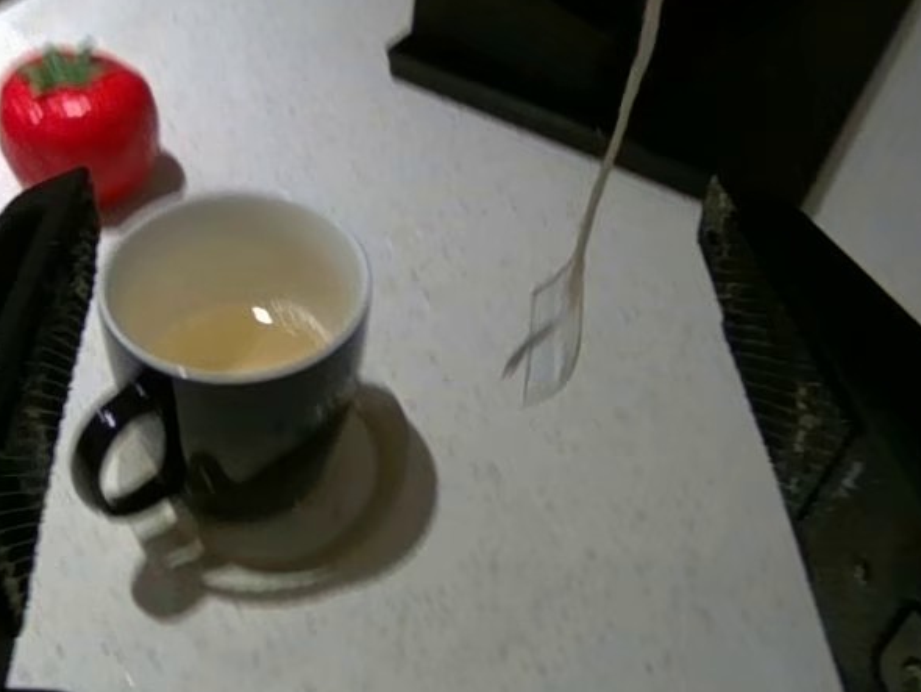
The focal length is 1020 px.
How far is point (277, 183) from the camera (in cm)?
53.6
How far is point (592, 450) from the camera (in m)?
0.412
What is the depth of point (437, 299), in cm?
47.7
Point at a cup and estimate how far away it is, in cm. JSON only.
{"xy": [236, 277], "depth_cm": 36.8}
